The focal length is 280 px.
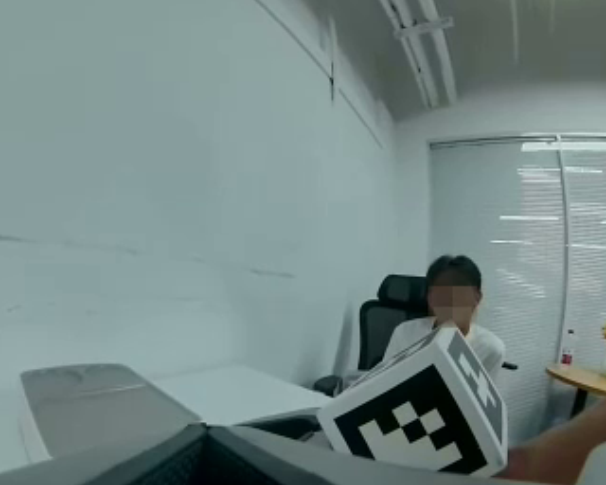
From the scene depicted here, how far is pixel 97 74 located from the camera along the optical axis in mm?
494

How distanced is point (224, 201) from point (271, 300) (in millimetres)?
406

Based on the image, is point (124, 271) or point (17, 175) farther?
point (124, 271)

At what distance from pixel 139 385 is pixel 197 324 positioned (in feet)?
1.190

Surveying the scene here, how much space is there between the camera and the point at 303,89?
128.2cm

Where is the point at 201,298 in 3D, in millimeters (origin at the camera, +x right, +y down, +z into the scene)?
(-272, 151, 736)

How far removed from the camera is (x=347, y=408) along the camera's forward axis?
4.82 inches

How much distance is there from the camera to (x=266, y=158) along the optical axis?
100.8cm

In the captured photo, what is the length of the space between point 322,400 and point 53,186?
2.635 feet

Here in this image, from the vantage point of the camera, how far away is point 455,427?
0.348 ft

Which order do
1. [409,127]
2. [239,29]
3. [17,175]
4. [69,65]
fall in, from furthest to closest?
1. [409,127]
2. [239,29]
3. [69,65]
4. [17,175]

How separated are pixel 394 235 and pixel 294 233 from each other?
157.4 cm

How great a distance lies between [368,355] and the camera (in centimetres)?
145.6

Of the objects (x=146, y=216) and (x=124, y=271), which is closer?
(x=124, y=271)

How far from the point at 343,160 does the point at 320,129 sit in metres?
0.268

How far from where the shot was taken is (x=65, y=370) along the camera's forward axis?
0.320 meters

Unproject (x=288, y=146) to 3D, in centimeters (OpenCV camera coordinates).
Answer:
(-4.5, -37.7, 114.3)

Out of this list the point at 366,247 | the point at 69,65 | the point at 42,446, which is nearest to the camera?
the point at 42,446

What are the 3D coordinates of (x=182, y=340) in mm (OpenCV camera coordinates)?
(-307, 256, 671)

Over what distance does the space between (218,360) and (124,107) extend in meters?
0.742

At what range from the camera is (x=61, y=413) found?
215mm

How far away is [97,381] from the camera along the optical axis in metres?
0.327

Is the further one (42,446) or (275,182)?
(275,182)
